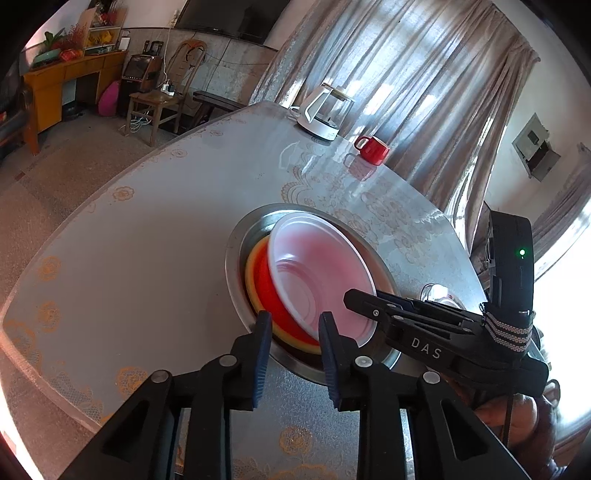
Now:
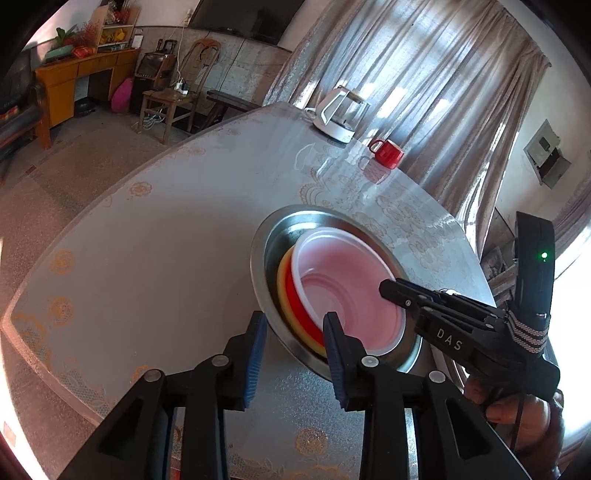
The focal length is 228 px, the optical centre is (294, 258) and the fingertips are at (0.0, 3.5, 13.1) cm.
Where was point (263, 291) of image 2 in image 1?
[237, 292]
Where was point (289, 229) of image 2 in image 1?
[265, 229]
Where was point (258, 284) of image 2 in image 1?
[233, 285]
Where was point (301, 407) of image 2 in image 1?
[284, 406]
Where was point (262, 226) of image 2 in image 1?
[238, 225]
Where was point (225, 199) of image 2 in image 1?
[207, 201]
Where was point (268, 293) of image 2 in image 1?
[242, 293]
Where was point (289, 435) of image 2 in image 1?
[273, 433]
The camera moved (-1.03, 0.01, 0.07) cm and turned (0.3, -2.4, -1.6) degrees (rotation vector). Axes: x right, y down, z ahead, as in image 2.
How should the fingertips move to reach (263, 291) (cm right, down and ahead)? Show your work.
In image 1: (237, 292)
Lens distortion: too large to triangulate
Depth ≈ 13.3 cm
Right of the camera = (x − centre x) × depth / focal length = (263 − 294) × 13.3 / 228 = -1.8 cm
Down from the camera = (y − centre y) × depth / focal length = (291 − 258) × 13.3 / 228 = 1.9 cm
Offset = (right, down, depth) − fingertips = (-1.8, 1.9, 13.3) − (0.0, 3.5, 13.1) = (-1.8, -1.6, 0.2) cm
Would the fingertips close on that exact spot? maybe
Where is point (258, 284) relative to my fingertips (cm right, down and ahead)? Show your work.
In image 1: (233, 285)
Lens distortion: small
Without the rotation = (233, 285) rotated by (-0.3, 2.4, 1.6) degrees = (242, 284)
Parallax in x = 242 − 258 = -16 px
Pixels from centre = 242 − 294 = -52 px
Depth = (focal length × move right − pixels from centre × move ahead) / parallax = (228 × (-1.03) − (-52) × 0.07) / (-16) = (-234.84 − (-3.64)) / (-16) = -231.2 / (-16) = 14.4 cm
Right of the camera = (x − centre x) × depth / focal length = (258 − 294) × 14.4 / 228 = -2.3 cm
Down from the camera = (y − centre y) × depth / focal length = (284 − 258) × 14.4 / 228 = 1.6 cm
Offset = (right, down, depth) − fingertips = (-2.3, 1.6, 14.4) − (0.0, 3.5, 13.1) = (-2.3, -1.9, 1.3) cm
Would the fingertips close on that exact spot? no
